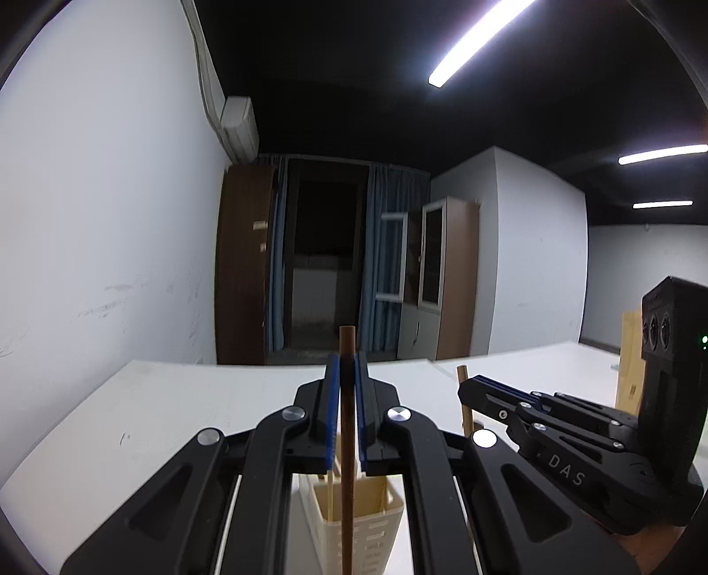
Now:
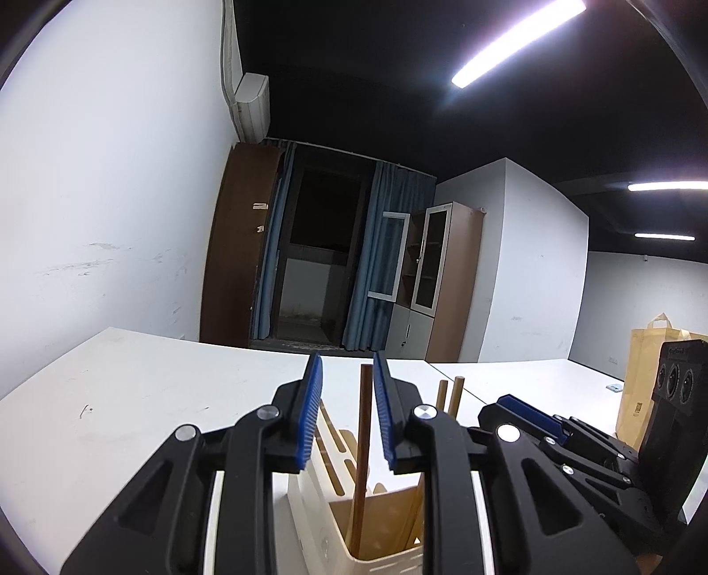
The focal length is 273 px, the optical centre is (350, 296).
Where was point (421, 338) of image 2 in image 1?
[430, 334]
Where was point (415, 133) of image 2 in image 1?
[402, 133]
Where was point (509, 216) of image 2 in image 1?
[503, 204]
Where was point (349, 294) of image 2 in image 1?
[358, 298]
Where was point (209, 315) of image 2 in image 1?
[223, 336]
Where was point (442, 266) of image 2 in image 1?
[444, 261]
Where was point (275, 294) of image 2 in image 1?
[285, 306]
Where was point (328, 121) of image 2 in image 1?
[316, 132]
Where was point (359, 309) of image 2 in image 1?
[368, 312]
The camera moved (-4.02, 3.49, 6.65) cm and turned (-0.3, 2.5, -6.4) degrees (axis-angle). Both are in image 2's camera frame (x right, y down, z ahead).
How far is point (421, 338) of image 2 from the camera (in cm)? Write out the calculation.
Match in image 1: (430, 334)
Lens distortion: small
Without the rotation = (430, 334) rotated by (0.3, -2.5, 6.4) degrees = (413, 340)
Disparity in x = 413 − 421 = -8 px, too small to triangulate
Estimated depth ≈ 245.1 cm
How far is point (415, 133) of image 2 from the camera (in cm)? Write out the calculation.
Match in image 1: (402, 133)
Lens distortion: too large to triangulate
Estimated depth ≈ 250.8 cm
